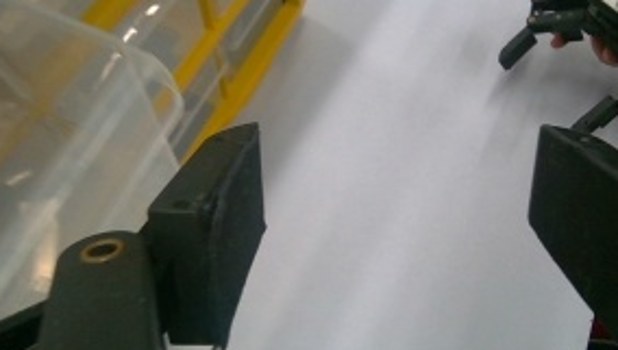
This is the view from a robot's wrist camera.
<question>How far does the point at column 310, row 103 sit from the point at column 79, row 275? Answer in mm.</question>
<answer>Approximately 390 millimeters.</answer>
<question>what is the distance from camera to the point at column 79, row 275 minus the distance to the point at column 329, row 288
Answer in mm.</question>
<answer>Approximately -321 millimeters.</answer>
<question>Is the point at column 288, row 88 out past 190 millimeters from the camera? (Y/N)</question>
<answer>Y.</answer>
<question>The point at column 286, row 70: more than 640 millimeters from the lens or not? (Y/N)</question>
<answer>N.</answer>
